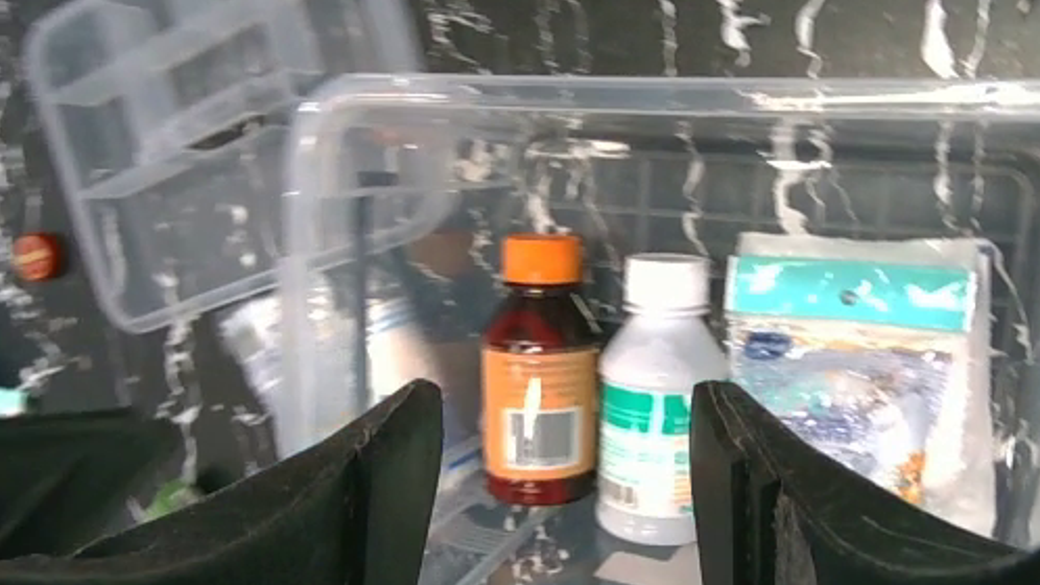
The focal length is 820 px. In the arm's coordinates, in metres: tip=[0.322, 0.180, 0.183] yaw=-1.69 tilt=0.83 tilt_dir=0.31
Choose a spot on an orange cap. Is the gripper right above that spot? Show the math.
Orange cap: at (531, 258)
Where the gripper would land: (748, 295)
Gap right in the picture ~ -0.077 m
Gap up in the picture ~ 0.010 m
Picture right, in the arm's axes = (cos(yaw), sin(yaw)) = (cos(-1.69), sin(-1.69)) = (-0.119, -0.993)
Picture up, in the arm's axes = (-sin(yaw), cos(yaw)) = (0.993, -0.119)
Move = gap right * picture right + gap up * picture up = -0.077 * (-0.119, -0.993) + 0.010 * (0.993, -0.119) = (0.019, 0.075) m
Goal = tip + move = (0.322, 0.180) + (0.019, 0.075) = (0.341, 0.255) m
Length of the move = sqrt(0.019**2 + 0.075**2) = 0.077 m
Lined up (within 0.02 m)? 0.077 >= 0.02, so no
